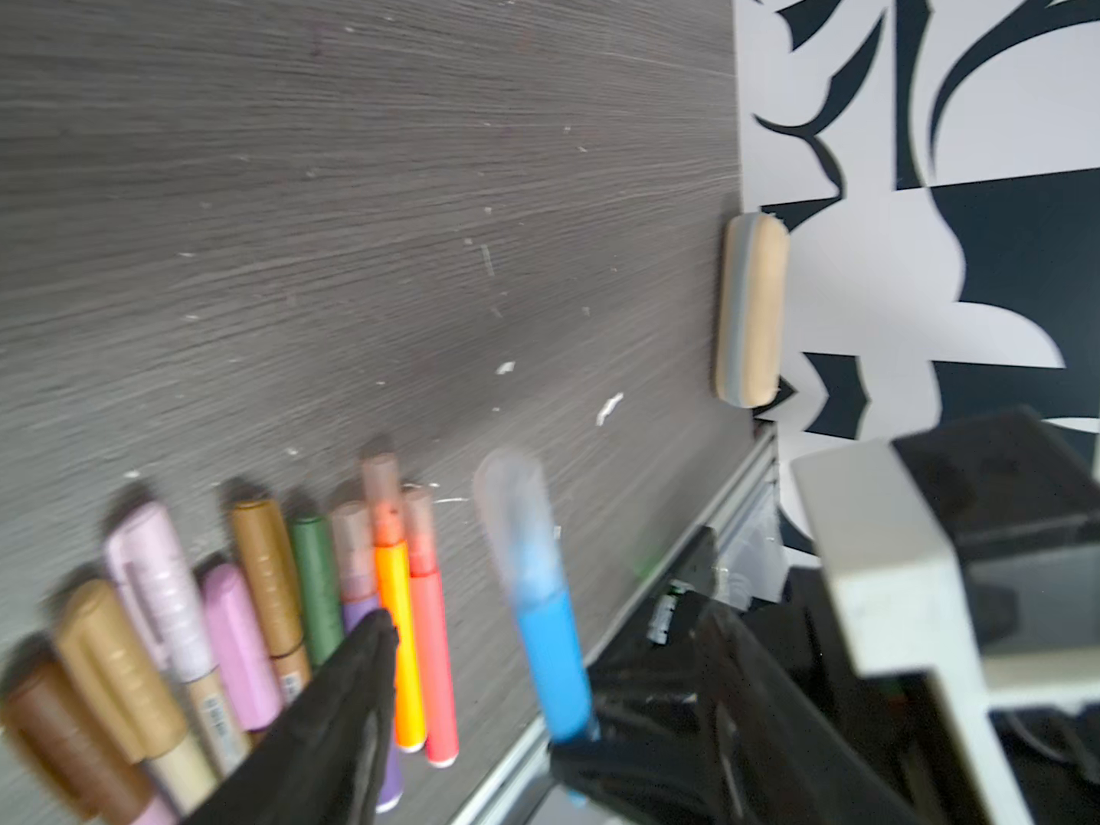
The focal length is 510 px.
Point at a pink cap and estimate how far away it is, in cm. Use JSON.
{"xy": [142, 554], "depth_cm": 15.9}
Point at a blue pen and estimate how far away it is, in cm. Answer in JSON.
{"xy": [531, 538], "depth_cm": 12.1}
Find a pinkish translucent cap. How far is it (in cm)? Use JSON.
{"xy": [351, 515], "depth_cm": 21.2}
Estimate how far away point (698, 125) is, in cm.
46.2
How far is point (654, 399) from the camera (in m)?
0.424
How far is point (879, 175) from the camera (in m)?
0.523
